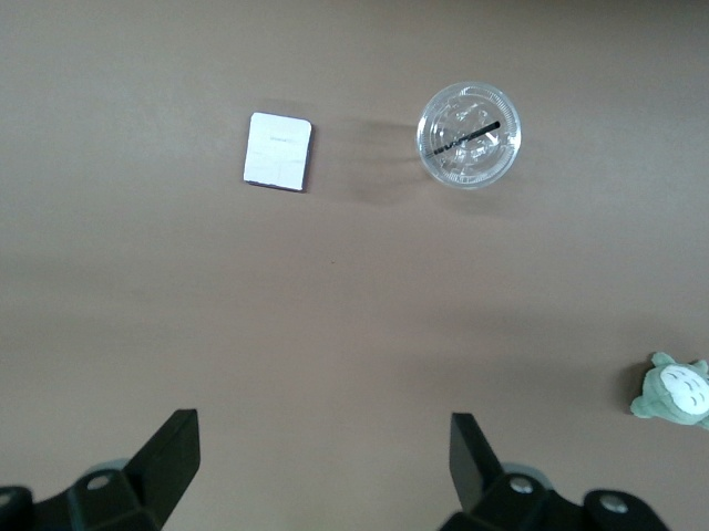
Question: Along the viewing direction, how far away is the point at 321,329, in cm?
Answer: around 57.7 centimetres

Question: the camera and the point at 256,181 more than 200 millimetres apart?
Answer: yes

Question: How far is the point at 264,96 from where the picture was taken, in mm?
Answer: around 532 millimetres

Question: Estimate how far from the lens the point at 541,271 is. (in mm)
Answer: around 566 millimetres

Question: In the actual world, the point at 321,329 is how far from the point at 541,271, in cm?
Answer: around 30.2 centimetres

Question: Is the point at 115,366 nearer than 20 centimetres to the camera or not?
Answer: no

